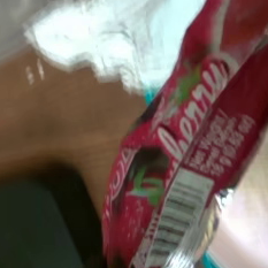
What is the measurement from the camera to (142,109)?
9.61 inches

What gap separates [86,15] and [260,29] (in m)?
0.12

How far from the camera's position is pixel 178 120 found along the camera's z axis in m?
0.09

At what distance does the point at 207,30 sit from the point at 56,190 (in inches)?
7.98

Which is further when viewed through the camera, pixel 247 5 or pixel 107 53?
pixel 107 53

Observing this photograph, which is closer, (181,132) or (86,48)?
(181,132)

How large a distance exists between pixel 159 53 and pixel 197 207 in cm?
11.9

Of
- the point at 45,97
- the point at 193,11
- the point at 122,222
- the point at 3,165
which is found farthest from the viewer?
the point at 3,165

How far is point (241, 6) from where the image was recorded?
3.99 inches

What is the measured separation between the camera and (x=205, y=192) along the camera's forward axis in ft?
0.34

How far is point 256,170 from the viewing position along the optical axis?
21.1cm

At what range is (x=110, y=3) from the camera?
0.20 m

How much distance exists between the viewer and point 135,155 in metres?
0.09

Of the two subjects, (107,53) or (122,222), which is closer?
(122,222)

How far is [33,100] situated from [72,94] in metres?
0.04

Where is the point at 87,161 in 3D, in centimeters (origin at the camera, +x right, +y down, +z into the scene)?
(-3.5, 2.1, 27.8)

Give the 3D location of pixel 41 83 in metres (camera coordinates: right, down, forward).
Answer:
(-0.069, -0.037, 0.274)

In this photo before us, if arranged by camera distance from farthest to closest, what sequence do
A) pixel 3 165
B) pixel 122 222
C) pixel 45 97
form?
1. pixel 3 165
2. pixel 45 97
3. pixel 122 222

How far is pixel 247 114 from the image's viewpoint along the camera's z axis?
0.10m

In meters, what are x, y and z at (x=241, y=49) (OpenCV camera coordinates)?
(0.027, -0.021, 0.096)

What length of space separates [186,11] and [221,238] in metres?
0.14

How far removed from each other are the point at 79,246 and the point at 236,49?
0.680ft

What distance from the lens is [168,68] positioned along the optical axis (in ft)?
0.66
